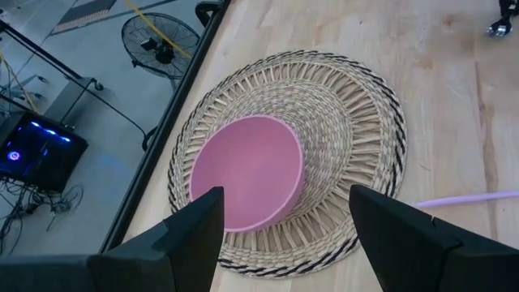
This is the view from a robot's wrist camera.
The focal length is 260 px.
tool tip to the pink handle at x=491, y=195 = 28 centimeters
